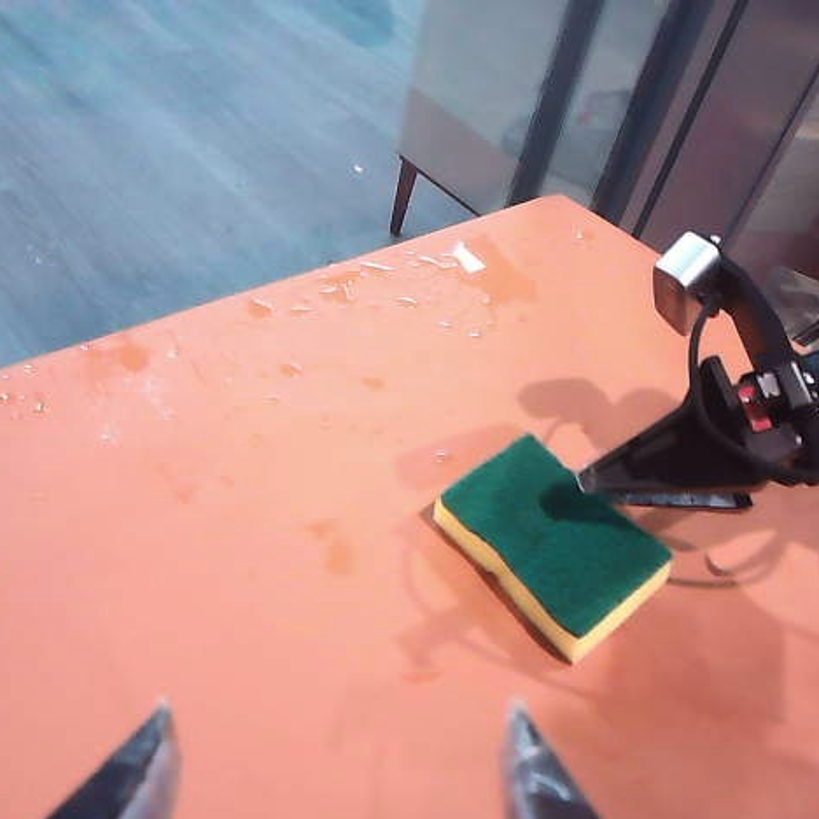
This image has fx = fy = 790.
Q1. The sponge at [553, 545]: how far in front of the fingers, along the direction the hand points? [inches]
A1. 10.0

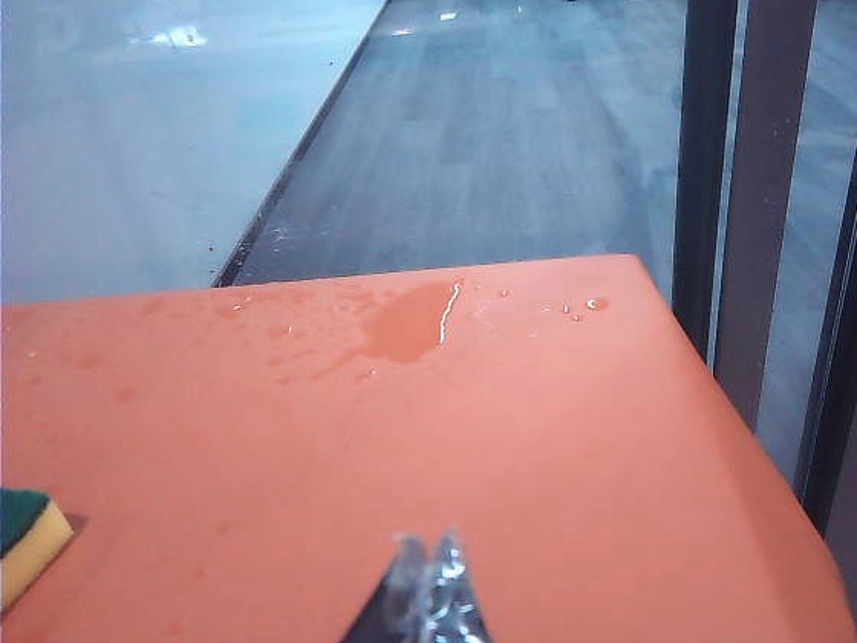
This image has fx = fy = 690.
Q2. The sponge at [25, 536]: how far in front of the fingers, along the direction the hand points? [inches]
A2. 5.1

